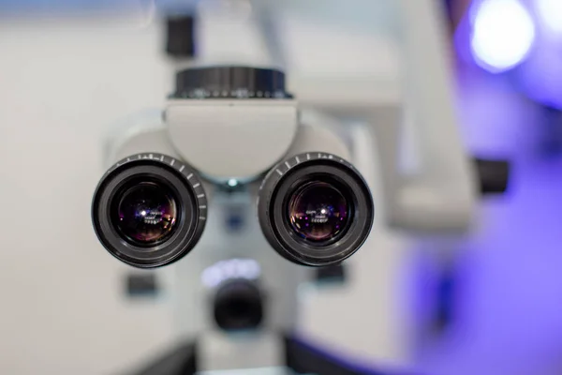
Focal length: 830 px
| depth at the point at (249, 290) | 41.4 centimetres |
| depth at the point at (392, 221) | 43.0 centimetres |
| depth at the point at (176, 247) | 30.9 centimetres |
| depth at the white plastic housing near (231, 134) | 32.7 centimetres |
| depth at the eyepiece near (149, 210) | 32.1 centimetres |
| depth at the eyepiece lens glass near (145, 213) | 32.0 centimetres |
